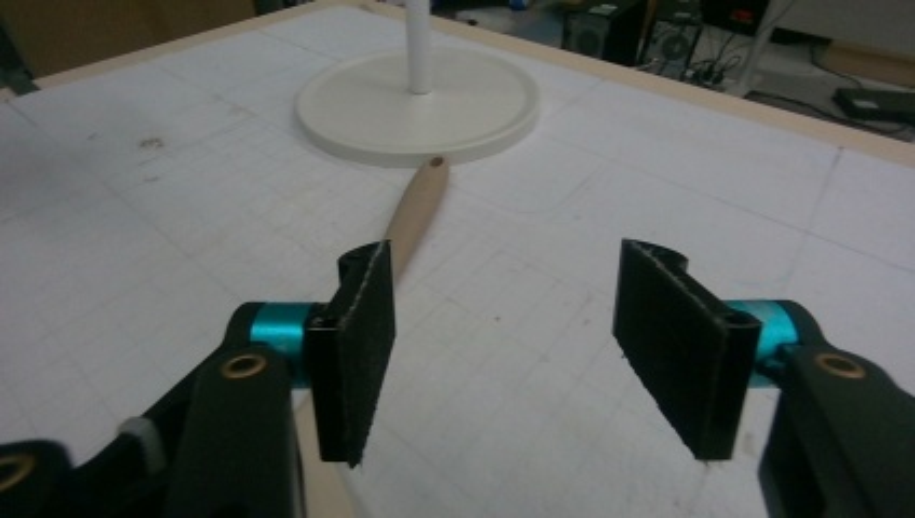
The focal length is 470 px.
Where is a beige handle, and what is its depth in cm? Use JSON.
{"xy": [424, 193], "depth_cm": 29.3}
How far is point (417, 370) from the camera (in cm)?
21.5
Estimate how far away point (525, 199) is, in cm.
31.0
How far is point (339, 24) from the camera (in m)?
0.570
